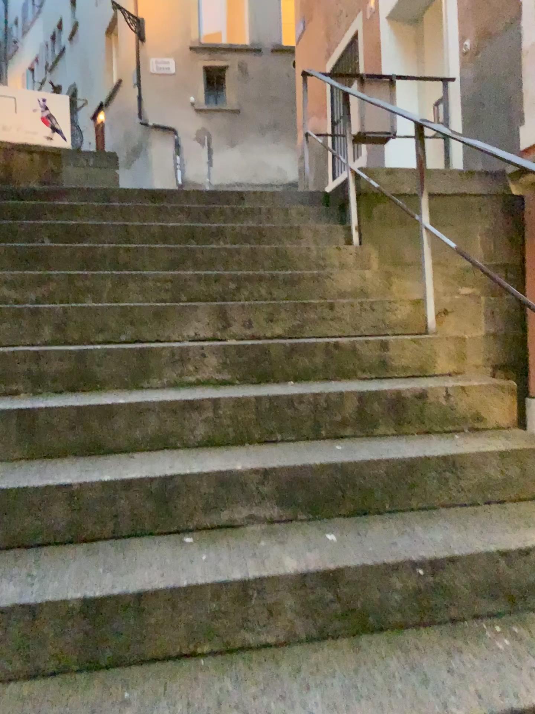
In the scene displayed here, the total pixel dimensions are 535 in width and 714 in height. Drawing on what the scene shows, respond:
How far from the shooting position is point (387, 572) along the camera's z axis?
4.52 feet

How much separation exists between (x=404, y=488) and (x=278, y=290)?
1.41 metres

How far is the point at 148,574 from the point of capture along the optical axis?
1.33 meters

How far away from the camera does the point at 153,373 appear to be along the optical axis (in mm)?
2180

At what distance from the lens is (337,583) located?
1.35m

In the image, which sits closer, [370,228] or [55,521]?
[55,521]

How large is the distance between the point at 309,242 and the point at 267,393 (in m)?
1.69

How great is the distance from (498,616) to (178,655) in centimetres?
77

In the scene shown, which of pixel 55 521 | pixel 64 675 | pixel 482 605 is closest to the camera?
pixel 64 675

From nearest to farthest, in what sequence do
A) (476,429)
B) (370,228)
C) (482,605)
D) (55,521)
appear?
(482,605), (55,521), (476,429), (370,228)

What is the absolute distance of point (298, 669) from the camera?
1.25 meters

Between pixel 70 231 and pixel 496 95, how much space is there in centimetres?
298

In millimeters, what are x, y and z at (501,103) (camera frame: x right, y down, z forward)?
(1581, -1652, 3971)

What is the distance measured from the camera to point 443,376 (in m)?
2.27

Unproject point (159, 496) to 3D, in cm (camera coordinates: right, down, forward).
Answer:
(-29, 39, 158)

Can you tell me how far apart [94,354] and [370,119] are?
11.1 feet

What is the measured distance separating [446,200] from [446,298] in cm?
72

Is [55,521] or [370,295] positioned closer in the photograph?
[55,521]

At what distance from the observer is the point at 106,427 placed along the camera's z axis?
6.15ft

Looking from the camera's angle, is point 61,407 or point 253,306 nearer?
point 61,407

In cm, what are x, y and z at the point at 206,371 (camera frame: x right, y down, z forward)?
(-22, 8, 221)

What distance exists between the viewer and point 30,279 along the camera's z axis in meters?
2.83

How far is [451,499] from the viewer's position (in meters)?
1.74
